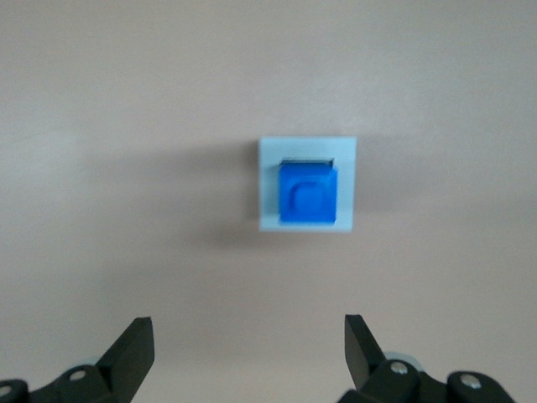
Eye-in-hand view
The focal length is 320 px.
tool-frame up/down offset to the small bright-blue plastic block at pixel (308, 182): 2 inches up
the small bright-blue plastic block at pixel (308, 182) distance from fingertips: 5 inches
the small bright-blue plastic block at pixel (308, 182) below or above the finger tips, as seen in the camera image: above
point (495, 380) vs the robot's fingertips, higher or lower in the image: lower
